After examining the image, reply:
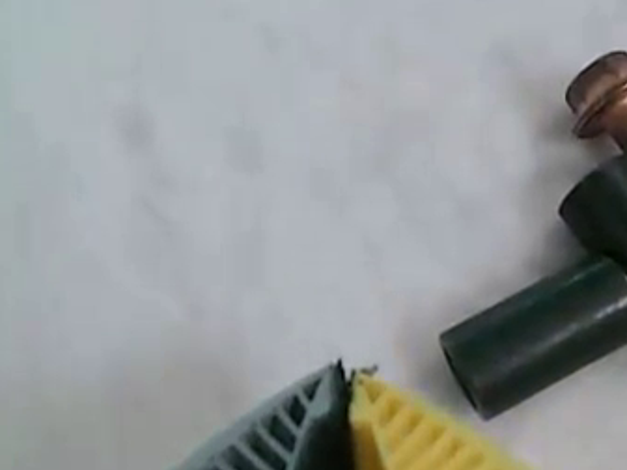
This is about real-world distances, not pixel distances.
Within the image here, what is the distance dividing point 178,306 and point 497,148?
79 mm

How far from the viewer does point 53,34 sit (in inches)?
8.62

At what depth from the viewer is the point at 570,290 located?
6.32 inches

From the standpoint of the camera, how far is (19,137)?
0.693 feet

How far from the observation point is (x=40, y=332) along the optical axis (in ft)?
0.632

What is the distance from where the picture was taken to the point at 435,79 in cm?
19.7

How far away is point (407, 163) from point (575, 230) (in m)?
0.041

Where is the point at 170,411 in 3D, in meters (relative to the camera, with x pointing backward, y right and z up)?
(-0.180, -0.029, -0.037)

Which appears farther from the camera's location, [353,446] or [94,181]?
[94,181]

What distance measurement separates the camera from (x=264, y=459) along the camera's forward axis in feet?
0.373

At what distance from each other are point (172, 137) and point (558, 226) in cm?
9.3

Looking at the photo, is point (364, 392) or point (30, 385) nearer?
point (364, 392)

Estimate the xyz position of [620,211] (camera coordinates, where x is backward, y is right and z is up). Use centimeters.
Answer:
(-16.4, 6.1, 0.5)

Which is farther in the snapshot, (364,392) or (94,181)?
(94,181)

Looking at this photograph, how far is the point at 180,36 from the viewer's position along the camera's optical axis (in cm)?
21.3

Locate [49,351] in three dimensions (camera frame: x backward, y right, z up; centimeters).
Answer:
(-19.0, -5.7, -2.5)

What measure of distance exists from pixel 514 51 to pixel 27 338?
5.04 inches

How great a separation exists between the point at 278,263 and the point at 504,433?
61 millimetres

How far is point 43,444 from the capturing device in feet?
0.598

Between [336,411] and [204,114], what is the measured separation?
102 millimetres

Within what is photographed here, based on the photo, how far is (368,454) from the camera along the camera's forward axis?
0.391 feet
